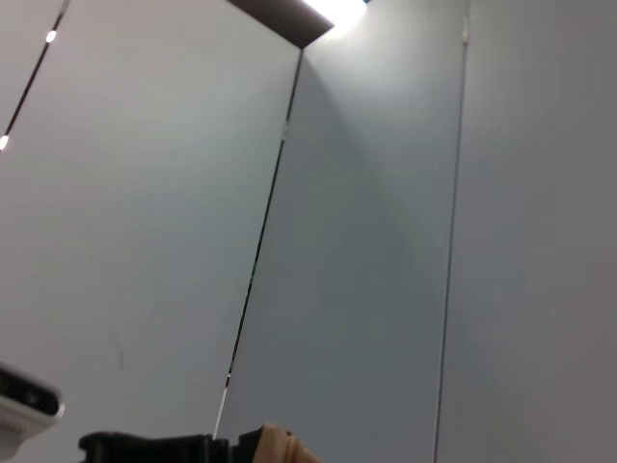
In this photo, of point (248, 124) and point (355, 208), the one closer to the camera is point (355, 208).
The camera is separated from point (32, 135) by 81.1 cm.
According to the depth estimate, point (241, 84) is 106.9 cm from the camera.
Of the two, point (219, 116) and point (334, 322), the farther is point (219, 116).
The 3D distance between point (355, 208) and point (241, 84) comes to 38.0 cm.
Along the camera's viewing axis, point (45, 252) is 78.8 cm out.
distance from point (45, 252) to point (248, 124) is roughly 42.4 cm
